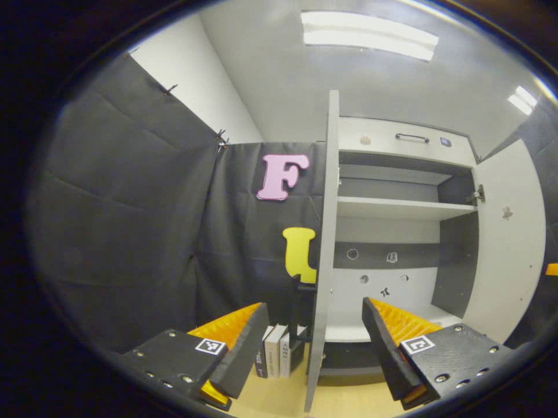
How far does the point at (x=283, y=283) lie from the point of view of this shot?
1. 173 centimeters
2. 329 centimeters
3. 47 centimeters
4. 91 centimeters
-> 4
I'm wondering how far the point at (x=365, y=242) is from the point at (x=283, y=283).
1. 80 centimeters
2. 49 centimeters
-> 2
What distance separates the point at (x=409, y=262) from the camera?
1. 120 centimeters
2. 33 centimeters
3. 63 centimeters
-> 3
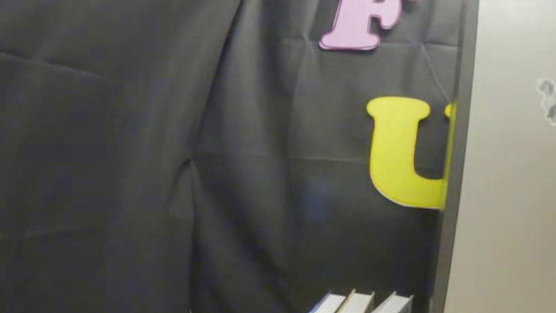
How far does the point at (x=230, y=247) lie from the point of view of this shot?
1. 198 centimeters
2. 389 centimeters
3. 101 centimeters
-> 3
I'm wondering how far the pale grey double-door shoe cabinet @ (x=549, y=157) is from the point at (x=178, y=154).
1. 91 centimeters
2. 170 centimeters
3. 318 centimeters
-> 1
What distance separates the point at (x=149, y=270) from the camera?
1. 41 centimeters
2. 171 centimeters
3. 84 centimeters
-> 3
